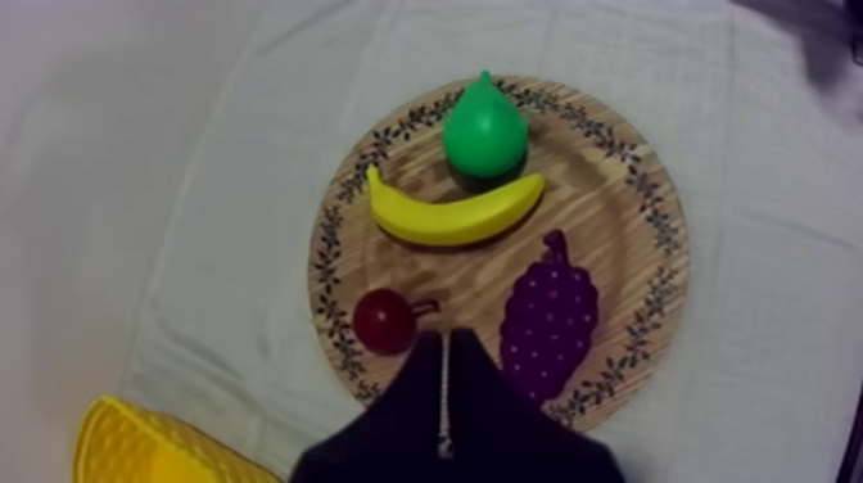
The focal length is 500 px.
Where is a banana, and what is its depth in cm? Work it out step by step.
Position in the image: (453, 224)
Endpoints: (371, 204), (526, 211)
Apparent span = √((526 − 371)² + (211 − 204)²) = 155 px
Physical span ≈ 13.0 cm
Distance from the camera = focal length × physical span ÷ apparent span = 500 × 13.0 ÷ 155 = 41.9 cm
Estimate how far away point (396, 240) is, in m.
0.44
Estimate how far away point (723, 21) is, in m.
0.39
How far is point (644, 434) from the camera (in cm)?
34.0
